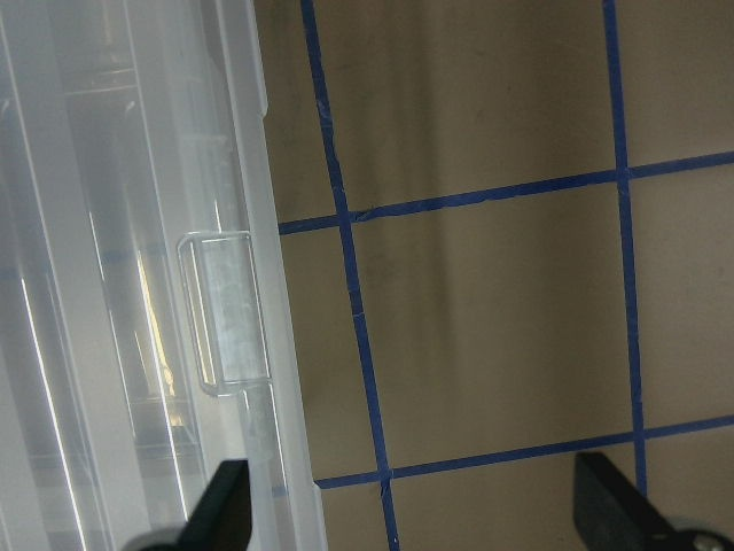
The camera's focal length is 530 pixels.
Q1. How much farther from the camera is the surface at x=548, y=534 than the surface at x=440, y=132 (m)? Round it. Tell me briefly.
A1. Looks like 0.07 m.

Q2. How much distance separates the camera from the surface at x=286, y=204 (m)? Round it. Tell me briefly.
A2. Close to 0.45 m.

Q3. please estimate depth for the surface at x=716, y=515
In m, please. Round it. Tell me briefly.
A3. Around 0.51 m.

Q4. Compute the norm of the vector from the surface at x=440, y=132 to the surface at x=641, y=418. In m, please. Round it. Tell me briefly.
A4. ~0.32 m

Q5. Distance of the surface at x=623, y=116 relative to the surface at x=616, y=417 (m)? Round it. Tell me briefly.
A5. Straight line: 0.27 m.

Q6. What's the distance from my viewpoint to the surface at x=616, y=417 (m)? Round it. Tell me briefly.
A6. Roughly 0.49 m.

Q7. Can you tell if the surface at x=623, y=116 is more than 1 m away from the camera? (Y/N)
A7. N

